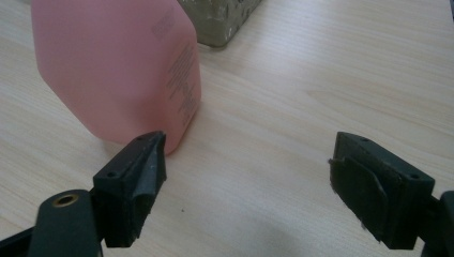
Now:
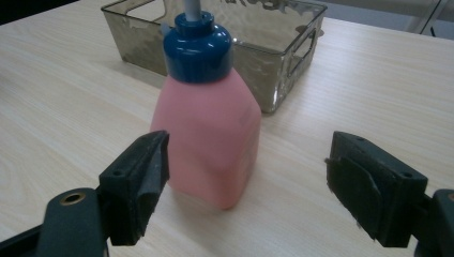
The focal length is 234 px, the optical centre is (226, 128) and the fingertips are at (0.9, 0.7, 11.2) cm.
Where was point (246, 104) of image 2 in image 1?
[163, 9]
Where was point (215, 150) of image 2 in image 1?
[124, 74]
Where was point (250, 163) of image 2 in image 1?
[188, 99]
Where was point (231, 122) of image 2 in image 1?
[141, 33]
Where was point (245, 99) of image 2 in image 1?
[162, 2]
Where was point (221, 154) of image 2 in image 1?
[133, 80]
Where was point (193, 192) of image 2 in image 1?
[120, 138]
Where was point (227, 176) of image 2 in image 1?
[149, 110]
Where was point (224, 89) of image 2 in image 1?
out of view
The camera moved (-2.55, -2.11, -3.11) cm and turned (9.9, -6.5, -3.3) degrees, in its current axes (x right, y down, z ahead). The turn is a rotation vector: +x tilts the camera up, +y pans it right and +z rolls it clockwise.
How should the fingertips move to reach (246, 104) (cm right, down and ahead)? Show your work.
Match in image 1: (163, 9)
Lens distortion: small
Corrected for the turn = (163, 9) rotated by (-9.9, 6.5, 3.3) degrees = (199, 56)
Parallax in y = 56 − 104 = -48 px
Pixels from centre = 56 − 128 = -72 px
Depth = (focal length × move down − pixels from centre × move ahead) / parallax = (234 × (-2.11) − (-72) × (-3.11)) / (-48) = (-493.74 − 223.92) / (-48) = -717.66 / (-48) = 15.0 cm
Right of the camera = (x − centre x) × depth / focal length = (246 − 226) × 15.0 / 234 = 1.3 cm
Down from the camera = (y − centre y) × depth / focal length = (104 − 128) × 15.0 / 234 = -1.5 cm
Offset = (right, down, depth) − fingertips = (1.3, -1.5, 15.0) − (0.9, 0.7, 11.2) = (0.4, -2.2, 3.8) cm
Would closing now pinch that exact spot? no
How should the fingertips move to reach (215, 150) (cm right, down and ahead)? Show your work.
Match in image 1: (124, 74)
Lens distortion: small
Corrected for the turn = (124, 74) rotated by (-9.9, 6.5, 3.3) degrees = (158, 112)
Parallax in x = 158 − 215 = -57 px
Pixels from centre = 158 − 226 = -68 px
Depth = (focal length × move right − pixels from centre × move ahead) / parallax = (234 × (-2.55) − (-68) × (-3.11)) / (-57) = (-596.7 − 211.48) / (-57) = -808.18 / (-57) = 14.2 cm
Right of the camera = (x − centre x) × depth / focal length = (215 − 226) × 14.2 / 234 = -0.7 cm
Down from the camera = (y − centre y) × depth / focal length = (150 − 128) × 14.2 / 234 = 1.3 cm
Offset = (right, down, depth) − fingertips = (-0.7, 1.3, 14.2) − (0.9, 0.7, 11.2) = (-1.6, 0.6, 3.0) cm
Would closing now pinch that exact spot? no
